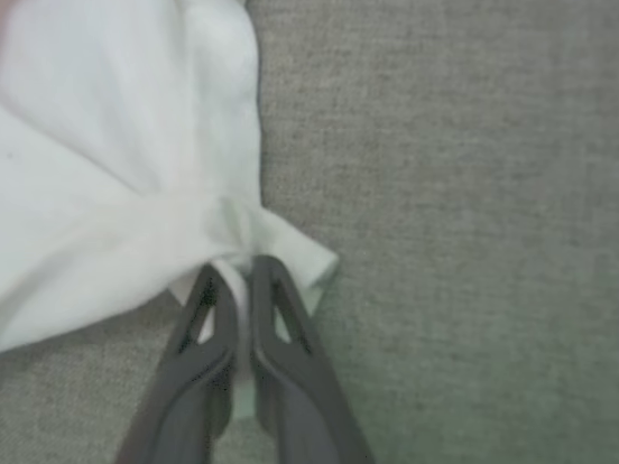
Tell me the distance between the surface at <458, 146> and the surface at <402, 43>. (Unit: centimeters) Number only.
3.0

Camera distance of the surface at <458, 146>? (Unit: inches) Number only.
5.2

